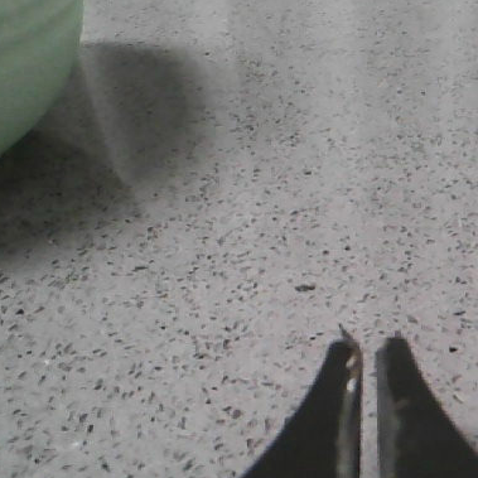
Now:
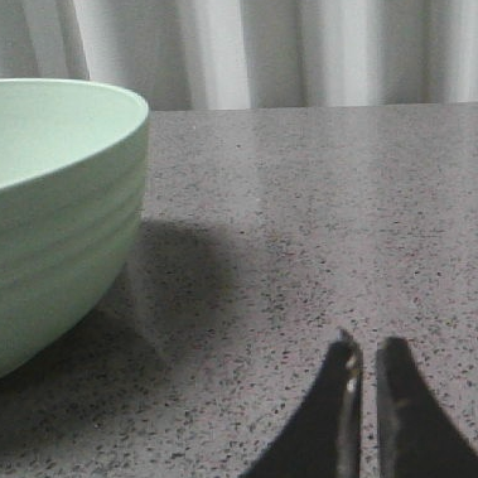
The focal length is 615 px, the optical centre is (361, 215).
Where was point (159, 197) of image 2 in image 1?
[114, 18]
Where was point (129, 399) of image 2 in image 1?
[86, 215]
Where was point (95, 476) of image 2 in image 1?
[51, 288]
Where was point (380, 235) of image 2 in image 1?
[359, 55]
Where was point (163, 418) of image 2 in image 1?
[124, 233]
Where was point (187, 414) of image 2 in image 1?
[150, 229]
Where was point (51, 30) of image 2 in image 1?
out of view
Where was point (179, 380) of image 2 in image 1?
[141, 197]
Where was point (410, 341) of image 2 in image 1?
[391, 158]
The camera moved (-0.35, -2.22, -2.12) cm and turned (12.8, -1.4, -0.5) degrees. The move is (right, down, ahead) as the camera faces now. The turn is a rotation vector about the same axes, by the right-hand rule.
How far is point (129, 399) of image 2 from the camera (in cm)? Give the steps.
In image 1: (86, 215)
Lens distortion: small
Without the rotation = (86, 215) rotated by (-12.8, 1.4, 0.5) degrees = (97, 352)
Shift in y = 352 - 399 = -47 px
Pixels from centre = 352 - 215 = 137 px
Depth = (focal length × move down - pixels from centre × move ahead) / shift = (615 × (-2.22) - 137 × (-2.12)) / (-47) = (-1365.3 - (-290.44)) / (-47) = -1074.86 / (-47) = 22.9 cm
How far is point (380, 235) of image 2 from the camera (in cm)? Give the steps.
In image 1: (359, 55)
Lens distortion: small
Without the rotation = (359, 55) rotated by (-12.8, 1.4, 0.5) degrees = (375, 196)
Shift in y = 196 - 235 = -39 px
Pixels from centre = 196 - 215 = -19 px
Depth = (focal length × move down - pixels from centre × move ahead) / shift = (615 × (-2.22) - (-19) × (-2.12)) / (-39) = (-1365.3 - 40.28) / (-39) = -1405.58 / (-39) = 36.0 cm
